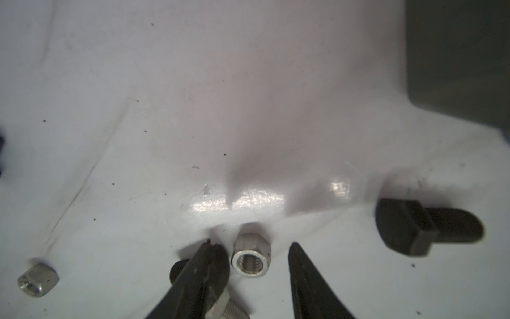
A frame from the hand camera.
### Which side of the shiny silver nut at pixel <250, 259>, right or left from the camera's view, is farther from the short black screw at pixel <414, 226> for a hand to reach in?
left

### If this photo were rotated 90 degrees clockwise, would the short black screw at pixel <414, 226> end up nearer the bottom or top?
bottom

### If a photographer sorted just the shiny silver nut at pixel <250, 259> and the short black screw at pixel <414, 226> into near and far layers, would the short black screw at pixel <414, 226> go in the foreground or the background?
the foreground

